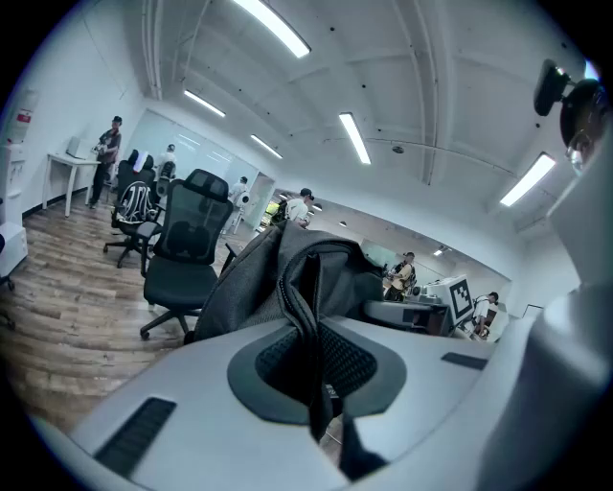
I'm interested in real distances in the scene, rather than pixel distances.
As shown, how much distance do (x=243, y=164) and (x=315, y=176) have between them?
2.65m

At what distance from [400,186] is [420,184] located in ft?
1.63

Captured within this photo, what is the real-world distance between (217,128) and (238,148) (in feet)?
3.23

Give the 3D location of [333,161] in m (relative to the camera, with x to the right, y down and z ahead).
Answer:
(0.798, -2.580, 4.086)

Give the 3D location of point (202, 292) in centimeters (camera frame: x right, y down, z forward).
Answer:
(-67.1, 30.7, 77.9)

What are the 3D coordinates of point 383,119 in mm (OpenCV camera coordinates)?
(1438, -2392, 2053)

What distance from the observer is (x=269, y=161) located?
16.971 feet

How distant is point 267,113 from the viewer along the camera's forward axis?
3307mm

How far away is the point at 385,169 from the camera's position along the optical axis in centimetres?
326.4

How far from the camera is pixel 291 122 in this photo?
339.3cm

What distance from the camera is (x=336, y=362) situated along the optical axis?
0.08 meters

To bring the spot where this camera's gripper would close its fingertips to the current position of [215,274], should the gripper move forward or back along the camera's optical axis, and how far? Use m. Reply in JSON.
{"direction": "forward", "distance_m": 0.925}

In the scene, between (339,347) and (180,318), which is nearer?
(339,347)

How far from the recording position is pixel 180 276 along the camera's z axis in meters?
0.78

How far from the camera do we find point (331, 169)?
412.9 cm

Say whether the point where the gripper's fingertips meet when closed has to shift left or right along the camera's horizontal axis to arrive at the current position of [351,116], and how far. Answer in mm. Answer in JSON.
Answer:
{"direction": "right", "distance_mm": 597}

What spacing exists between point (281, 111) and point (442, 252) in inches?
239.33

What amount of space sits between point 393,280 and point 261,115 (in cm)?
567.2

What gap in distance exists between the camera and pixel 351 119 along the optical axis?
5.400ft

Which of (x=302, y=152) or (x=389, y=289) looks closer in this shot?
(x=389, y=289)

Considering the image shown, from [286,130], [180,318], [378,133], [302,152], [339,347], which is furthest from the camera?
[302,152]

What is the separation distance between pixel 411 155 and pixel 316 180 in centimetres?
280.0

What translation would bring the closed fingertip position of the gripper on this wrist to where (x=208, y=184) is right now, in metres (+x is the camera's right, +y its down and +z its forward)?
(-0.778, -0.519, 0.832)

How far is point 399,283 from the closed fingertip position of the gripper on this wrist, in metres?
3.52

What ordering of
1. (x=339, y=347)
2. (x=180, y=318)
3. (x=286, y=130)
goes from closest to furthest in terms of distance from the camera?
(x=339, y=347)
(x=180, y=318)
(x=286, y=130)

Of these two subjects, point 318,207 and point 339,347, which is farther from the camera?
point 318,207

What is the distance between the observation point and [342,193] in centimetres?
392.9
